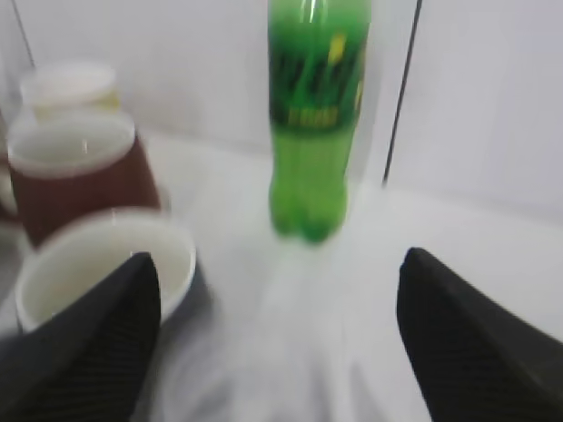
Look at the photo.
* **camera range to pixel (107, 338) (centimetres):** 8.9
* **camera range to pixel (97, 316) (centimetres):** 8.7
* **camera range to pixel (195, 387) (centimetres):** 24.8
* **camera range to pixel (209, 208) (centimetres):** 37.7
